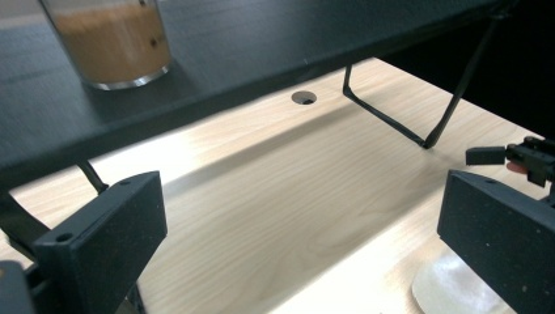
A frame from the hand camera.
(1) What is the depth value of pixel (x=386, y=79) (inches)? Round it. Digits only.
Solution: 25
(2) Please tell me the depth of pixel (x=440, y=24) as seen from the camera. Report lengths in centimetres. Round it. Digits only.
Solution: 29
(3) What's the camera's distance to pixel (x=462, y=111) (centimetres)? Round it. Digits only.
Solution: 54
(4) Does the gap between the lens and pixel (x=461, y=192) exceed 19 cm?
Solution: no
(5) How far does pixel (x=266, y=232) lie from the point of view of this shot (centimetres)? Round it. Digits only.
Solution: 35
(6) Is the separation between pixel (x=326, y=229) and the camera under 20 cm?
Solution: no
